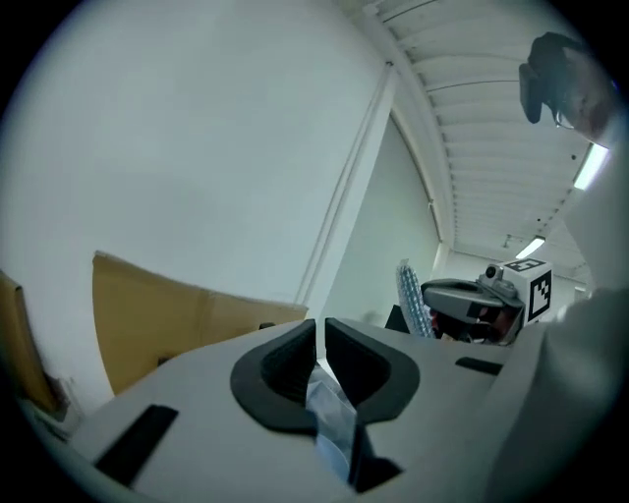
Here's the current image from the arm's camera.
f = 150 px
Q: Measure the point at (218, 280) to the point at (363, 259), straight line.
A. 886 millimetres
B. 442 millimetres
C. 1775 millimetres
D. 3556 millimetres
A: A.
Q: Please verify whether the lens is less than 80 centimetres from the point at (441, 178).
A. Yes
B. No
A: B.
